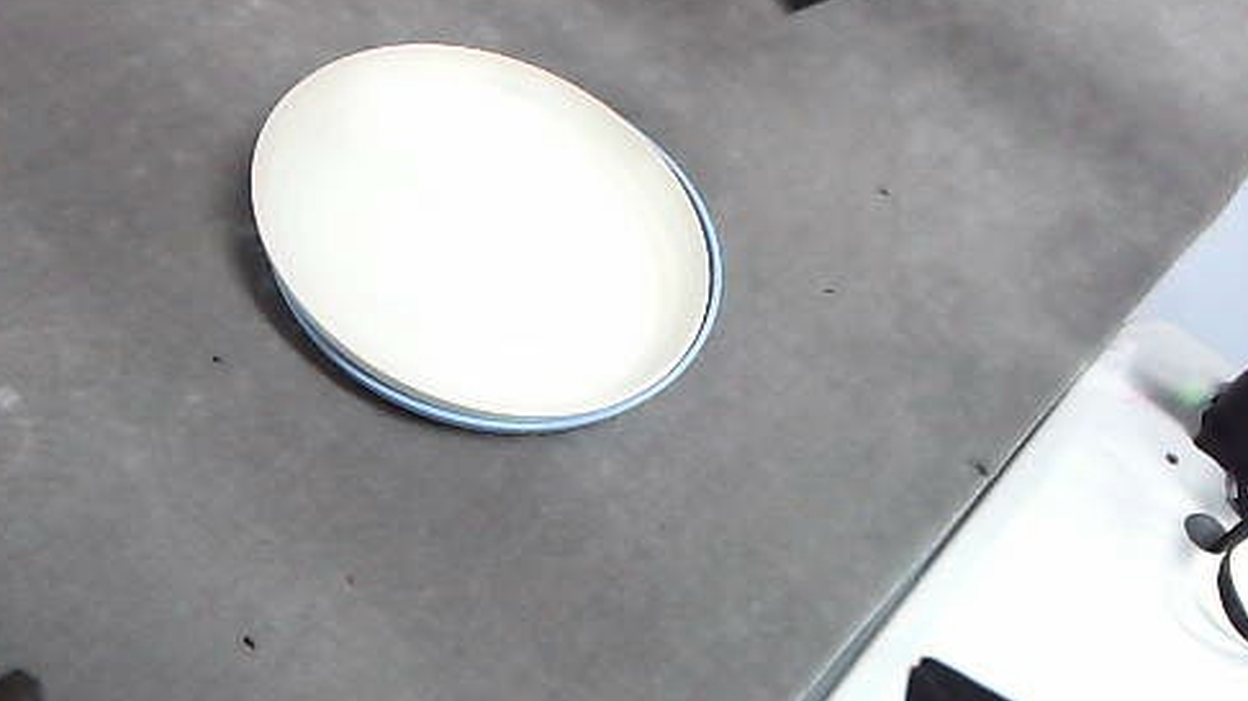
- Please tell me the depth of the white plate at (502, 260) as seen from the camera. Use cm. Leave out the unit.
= 51.4
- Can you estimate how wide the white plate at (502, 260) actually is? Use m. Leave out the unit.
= 0.206
